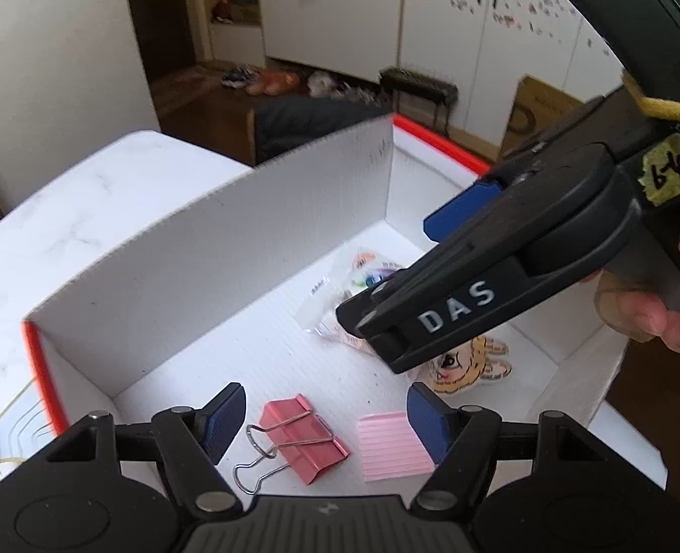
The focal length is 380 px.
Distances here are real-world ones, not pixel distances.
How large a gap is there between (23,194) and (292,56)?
1835mm

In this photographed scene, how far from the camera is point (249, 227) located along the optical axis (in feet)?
0.787

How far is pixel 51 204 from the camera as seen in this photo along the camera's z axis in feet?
1.223

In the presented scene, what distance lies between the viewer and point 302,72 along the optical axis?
223.8 cm

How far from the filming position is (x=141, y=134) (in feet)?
1.523

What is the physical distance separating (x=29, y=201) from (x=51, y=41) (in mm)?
715

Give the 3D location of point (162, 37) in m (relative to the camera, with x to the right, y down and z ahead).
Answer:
(-1.303, -1.832, 2.193)

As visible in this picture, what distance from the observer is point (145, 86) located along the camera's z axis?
1.011m

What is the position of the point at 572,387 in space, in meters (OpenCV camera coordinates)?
(0.136, 0.062, 0.182)

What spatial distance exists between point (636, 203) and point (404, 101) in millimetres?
1965

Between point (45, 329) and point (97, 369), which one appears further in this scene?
point (97, 369)

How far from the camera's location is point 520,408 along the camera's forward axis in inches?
9.04

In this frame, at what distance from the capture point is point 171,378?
0.789 ft

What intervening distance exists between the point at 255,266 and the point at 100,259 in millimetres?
114

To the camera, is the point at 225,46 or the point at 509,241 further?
the point at 225,46

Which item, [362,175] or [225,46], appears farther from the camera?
[225,46]

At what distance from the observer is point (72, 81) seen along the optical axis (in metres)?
0.787

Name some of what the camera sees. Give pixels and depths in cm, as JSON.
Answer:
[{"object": "pink binder clip", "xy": [300, 438], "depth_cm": 20.4}, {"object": "cartoon sticker", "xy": [472, 367], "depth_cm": 22.0}]
